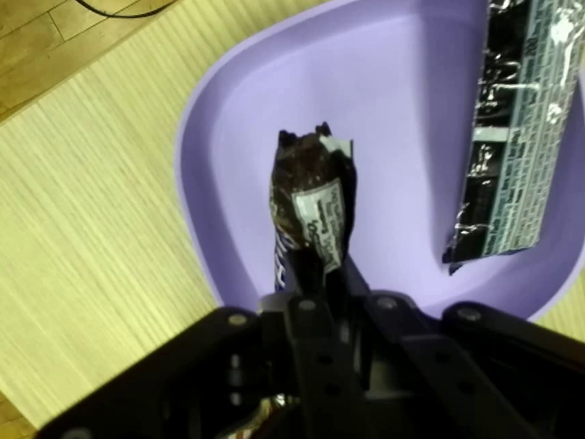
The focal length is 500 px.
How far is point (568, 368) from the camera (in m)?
0.101
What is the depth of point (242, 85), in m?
0.240
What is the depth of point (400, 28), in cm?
22.8
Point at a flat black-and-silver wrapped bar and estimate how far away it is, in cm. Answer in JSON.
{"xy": [524, 139], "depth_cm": 20.8}
